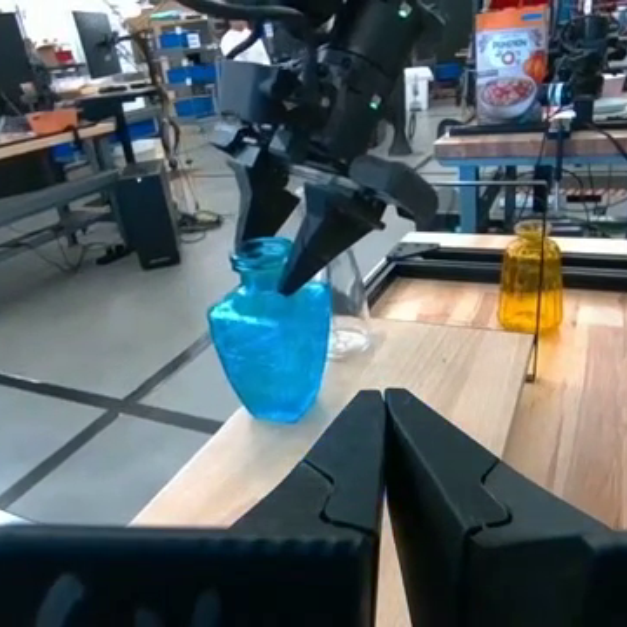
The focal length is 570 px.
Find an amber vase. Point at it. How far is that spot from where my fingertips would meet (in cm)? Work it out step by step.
Where the fingertips would meet: pixel (388, 416), depth ≈ 11.0 cm
Amber vase: pixel (532, 314), depth ≈ 58.2 cm
Ahead = object depth − fingertip depth = 58.2 − 11.0 = 47.2 cm
Right of the fingertips ≈ 19.2 cm
Down from the fingertips ≈ -2.3 cm
Total distance = √(ahead² + right² + down²) = √(47.2² + 19.2² + (-2.3)²) = 51.0 cm
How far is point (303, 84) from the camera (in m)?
0.326
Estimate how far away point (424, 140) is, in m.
5.295
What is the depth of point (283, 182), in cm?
41.0
